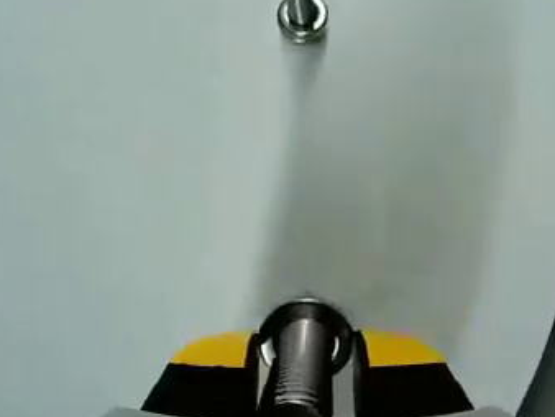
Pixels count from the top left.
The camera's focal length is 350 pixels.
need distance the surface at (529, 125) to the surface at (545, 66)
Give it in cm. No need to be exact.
about 3cm
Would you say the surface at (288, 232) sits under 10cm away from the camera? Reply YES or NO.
NO
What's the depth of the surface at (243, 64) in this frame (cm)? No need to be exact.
about 14cm
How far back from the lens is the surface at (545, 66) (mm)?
about 118mm
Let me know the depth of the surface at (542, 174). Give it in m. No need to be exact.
about 0.12m
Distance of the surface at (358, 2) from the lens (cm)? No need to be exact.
about 13cm
